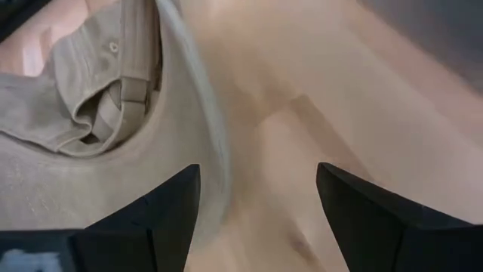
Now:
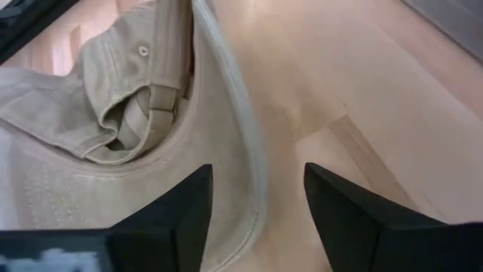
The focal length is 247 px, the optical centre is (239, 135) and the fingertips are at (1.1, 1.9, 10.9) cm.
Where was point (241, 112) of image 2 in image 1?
[205, 100]
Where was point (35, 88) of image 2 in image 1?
[4, 86]
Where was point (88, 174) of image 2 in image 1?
[62, 167]
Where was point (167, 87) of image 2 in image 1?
[138, 79]
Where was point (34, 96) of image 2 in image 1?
[4, 94]
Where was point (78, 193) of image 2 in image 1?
[52, 184]
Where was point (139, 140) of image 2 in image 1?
[112, 131]
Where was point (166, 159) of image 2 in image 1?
[139, 147]
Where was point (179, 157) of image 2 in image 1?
[151, 145]
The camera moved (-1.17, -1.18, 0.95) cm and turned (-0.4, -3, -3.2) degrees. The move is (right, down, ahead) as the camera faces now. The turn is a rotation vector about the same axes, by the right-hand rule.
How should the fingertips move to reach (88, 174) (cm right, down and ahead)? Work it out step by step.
Same point in image 1: (62, 167)
Lens distortion: small
Corrected for the turn = (62, 167) rotated by (0.4, 3, 3.2) degrees = (80, 155)
Disparity in y = 155 - 174 = -19 px
Pixels from centre = 155 - 135 = 20 px
Depth = (focal length * move down - pixels from centre * move ahead) / disparity = (247 * (-1.18) - 20 * 0.95) / (-19) = (-291.46 - 19) / (-19) = -310.46 / (-19) = 16.3 cm
Right of the camera = (x - centre x) * depth / focal length = (88 - 239) * 16.3 / 247 = -10.0 cm
Down from the camera = (y - centre y) * depth / focal length = (174 - 135) * 16.3 / 247 = 2.6 cm
From the fingertips = (right, down, depth) - fingertips = (-10.0, 2.6, 16.3) - (1.1, 1.9, 10.9) = (-11.1, 0.7, 5.4) cm
Between the fingers? no
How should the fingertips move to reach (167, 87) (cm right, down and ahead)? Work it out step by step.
Same point in image 1: (138, 79)
Lens distortion: small
Corrected for the turn = (138, 79) rotated by (0.4, 3, 3.2) degrees = (156, 73)
Disparity in y = 73 - 87 = -14 px
Pixels from centre = 73 - 135 = -62 px
Depth = (focal length * move down - pixels from centre * move ahead) / disparity = (247 * (-1.18) - (-62) * 0.95) / (-14) = (-291.46 - (-58.9)) / (-14) = -232.56 / (-14) = 16.6 cm
Right of the camera = (x - centre x) * depth / focal length = (167 - 239) * 16.6 / 247 = -4.8 cm
Down from the camera = (y - centre y) * depth / focal length = (87 - 135) * 16.6 / 247 = -3.2 cm
From the fingertips = (right, down, depth) - fingertips = (-4.8, -3.2, 16.6) - (1.1, 1.9, 10.9) = (-5.9, -5.1, 5.7) cm
Between the fingers? no
